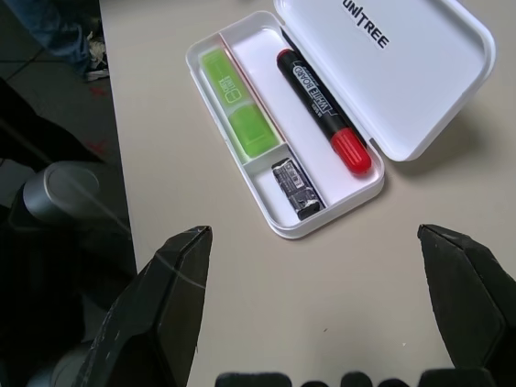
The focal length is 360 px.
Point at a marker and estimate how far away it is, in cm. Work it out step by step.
Position in the image: (312, 92)
Opposite edges: (314, 118), (335, 104)
Apparent size = √((335 - 314)² + (118 - 104)²) = 25 px
Actual size ≈ 1.8 cm
Depth = focal length × actual size / apparent size = 360 × 1.8 / 25 = 25.9 cm
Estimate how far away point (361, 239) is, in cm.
23.1
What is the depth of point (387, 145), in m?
0.228
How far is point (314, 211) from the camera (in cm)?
23.8
